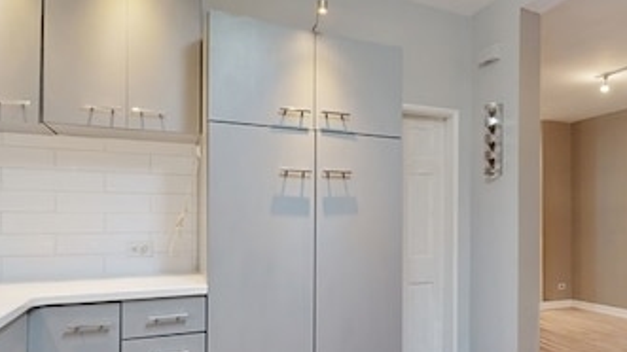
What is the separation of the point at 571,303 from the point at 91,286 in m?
6.50

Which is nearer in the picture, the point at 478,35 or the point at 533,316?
the point at 533,316

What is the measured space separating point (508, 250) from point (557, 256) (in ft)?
13.9

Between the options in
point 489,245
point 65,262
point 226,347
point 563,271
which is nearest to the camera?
point 226,347

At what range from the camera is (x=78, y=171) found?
8.39ft

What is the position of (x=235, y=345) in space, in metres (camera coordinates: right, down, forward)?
(-0.33, 0.76, 2.08)

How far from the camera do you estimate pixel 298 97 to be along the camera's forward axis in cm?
230

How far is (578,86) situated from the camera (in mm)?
5087

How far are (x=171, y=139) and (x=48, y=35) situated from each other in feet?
2.09

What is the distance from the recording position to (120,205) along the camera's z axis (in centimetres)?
259

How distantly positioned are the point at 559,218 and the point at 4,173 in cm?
647

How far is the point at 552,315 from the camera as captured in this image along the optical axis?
5.81 m

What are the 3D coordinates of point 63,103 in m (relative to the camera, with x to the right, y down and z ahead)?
(-1.04, -0.29, 2.27)

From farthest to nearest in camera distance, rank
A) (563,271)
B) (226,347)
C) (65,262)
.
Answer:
1. (563,271)
2. (65,262)
3. (226,347)

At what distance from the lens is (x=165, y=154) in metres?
2.67

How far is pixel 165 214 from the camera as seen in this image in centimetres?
264

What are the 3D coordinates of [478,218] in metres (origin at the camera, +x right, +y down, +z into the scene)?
(1.21, 0.31, 3.22)

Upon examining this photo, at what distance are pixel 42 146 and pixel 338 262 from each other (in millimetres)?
1528

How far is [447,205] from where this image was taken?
10.9ft

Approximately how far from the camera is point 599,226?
19.8 feet

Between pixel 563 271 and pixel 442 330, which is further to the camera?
pixel 563 271

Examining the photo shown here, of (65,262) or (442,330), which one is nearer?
(65,262)

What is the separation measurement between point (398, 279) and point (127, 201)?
1.46 meters
